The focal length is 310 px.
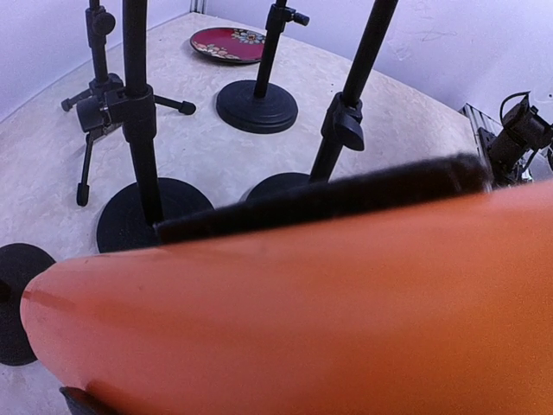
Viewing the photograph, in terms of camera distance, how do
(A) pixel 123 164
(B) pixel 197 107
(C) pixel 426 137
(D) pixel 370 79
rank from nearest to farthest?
(A) pixel 123 164 → (B) pixel 197 107 → (C) pixel 426 137 → (D) pixel 370 79

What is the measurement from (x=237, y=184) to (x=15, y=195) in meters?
0.253

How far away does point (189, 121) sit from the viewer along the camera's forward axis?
365 mm

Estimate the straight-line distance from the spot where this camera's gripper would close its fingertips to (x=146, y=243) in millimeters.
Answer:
180

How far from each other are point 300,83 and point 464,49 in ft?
1.378

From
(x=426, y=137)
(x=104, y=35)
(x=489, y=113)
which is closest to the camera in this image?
(x=104, y=35)

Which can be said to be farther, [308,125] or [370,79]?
[370,79]

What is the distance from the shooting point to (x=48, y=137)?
30.3 cm

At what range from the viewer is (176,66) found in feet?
1.466

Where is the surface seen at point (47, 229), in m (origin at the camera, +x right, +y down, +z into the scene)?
(-0.221, 0.021, 0.236)

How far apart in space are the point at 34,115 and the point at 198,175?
0.911 ft

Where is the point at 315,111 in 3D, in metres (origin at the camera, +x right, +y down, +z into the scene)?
(0.057, -0.143, 0.434)

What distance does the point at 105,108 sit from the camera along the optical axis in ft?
0.463

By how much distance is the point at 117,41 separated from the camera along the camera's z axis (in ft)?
1.602

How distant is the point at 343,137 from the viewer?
0.173 meters

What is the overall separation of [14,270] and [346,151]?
392 mm

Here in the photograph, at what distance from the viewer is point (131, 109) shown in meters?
0.148

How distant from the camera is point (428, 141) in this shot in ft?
1.502

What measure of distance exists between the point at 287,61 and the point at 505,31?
1.646 feet

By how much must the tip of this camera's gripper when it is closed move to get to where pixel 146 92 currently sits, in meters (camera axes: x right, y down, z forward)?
(-0.074, -0.114, 0.056)

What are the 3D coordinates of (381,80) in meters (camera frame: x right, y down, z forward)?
(0.213, -0.260, 0.565)

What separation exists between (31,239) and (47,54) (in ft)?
1.107

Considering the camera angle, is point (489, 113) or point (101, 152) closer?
point (101, 152)

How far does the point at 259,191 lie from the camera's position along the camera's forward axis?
29.9 cm

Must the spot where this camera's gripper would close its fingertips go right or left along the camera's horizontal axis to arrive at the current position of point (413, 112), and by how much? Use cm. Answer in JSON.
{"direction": "right", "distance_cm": 25.1}
